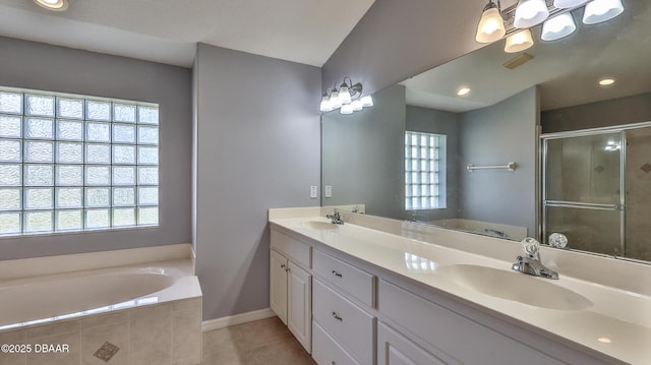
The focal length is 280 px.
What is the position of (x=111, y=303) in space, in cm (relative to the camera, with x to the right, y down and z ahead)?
(-174, 99, 226)

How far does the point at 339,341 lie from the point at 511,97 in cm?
150

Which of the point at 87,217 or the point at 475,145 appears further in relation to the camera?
the point at 87,217

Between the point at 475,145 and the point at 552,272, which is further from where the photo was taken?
the point at 475,145

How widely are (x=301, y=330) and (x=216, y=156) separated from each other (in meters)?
1.50

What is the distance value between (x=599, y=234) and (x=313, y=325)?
1.50 metres

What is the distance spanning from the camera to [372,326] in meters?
1.24

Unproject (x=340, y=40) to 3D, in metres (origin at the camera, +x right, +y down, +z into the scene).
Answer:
(0.13, -1.25, 2.43)

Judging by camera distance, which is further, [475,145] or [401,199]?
[401,199]

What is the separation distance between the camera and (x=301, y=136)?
2.67 metres

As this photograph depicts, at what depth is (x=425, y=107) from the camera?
1.72m

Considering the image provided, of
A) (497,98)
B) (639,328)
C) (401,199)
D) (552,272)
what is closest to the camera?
(639,328)

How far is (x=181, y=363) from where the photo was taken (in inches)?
71.9

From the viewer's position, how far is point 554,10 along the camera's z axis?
3.59 ft

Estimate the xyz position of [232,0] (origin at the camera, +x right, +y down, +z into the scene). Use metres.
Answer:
(-0.64, -1.25, 1.91)

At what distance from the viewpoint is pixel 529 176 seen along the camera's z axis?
1.21 m

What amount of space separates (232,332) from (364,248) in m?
1.49

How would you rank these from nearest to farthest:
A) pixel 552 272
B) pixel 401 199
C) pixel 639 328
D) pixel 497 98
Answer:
1. pixel 639 328
2. pixel 552 272
3. pixel 497 98
4. pixel 401 199

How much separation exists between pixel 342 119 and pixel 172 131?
5.38 feet

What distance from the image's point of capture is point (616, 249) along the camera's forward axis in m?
0.97

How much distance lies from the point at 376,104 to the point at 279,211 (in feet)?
4.18

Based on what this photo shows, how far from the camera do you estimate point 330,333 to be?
5.21 ft

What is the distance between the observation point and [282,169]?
2.58 m
